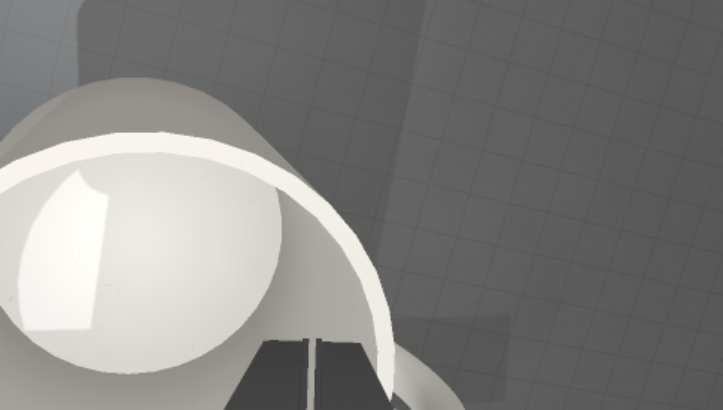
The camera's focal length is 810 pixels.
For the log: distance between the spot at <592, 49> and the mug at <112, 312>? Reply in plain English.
That's roughly 153 millimeters.
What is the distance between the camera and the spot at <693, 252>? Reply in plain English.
That's 261 millimeters.
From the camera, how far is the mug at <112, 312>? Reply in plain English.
Its depth is about 210 millimeters.
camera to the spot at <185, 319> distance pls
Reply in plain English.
I'd estimate 216 millimeters.
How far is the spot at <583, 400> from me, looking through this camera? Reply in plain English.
About 263 millimeters.
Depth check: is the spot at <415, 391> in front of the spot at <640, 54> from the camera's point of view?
yes
